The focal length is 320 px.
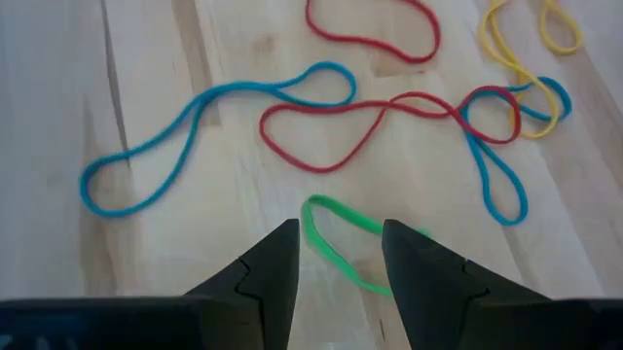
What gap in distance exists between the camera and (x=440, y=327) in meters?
0.068

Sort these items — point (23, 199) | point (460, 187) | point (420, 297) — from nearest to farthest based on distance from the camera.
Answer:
1. point (420, 297)
2. point (23, 199)
3. point (460, 187)

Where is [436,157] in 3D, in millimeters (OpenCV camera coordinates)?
(67, -11, 172)

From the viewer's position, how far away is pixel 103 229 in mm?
133

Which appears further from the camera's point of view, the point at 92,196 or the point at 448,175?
the point at 448,175

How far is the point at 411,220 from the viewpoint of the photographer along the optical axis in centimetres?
15.9

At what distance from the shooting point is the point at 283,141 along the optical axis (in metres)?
0.158

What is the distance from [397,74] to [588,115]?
0.132 m

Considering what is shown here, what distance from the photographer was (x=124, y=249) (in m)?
0.132

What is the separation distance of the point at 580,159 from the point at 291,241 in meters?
0.201

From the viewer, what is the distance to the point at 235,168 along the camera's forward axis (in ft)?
0.491

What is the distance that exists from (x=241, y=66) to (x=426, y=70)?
0.351ft

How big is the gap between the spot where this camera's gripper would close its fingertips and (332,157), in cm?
5.9

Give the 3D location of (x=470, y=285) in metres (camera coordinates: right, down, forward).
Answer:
(0.031, 0.021, 0.062)

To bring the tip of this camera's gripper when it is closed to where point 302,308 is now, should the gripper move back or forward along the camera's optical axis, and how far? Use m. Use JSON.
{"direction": "forward", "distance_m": 0.029}

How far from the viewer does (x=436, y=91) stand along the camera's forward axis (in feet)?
0.602

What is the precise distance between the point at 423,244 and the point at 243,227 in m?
0.086

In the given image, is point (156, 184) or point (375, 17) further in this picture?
point (375, 17)

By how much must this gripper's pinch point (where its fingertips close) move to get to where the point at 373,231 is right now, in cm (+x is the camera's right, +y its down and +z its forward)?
(1.9, 0.7, 4.5)

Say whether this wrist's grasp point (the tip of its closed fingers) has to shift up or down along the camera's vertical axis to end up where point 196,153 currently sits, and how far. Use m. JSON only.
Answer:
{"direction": "up", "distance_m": 0.031}

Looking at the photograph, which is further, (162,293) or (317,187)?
(317,187)

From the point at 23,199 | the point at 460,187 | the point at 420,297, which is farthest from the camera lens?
the point at 460,187

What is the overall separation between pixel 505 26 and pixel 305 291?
0.697ft

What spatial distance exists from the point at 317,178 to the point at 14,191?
0.130 meters

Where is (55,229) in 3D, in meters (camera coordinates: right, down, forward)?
(-0.107, 0.022, 0.129)

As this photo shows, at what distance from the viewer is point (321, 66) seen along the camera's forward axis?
6.82 inches

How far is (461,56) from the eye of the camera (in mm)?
194
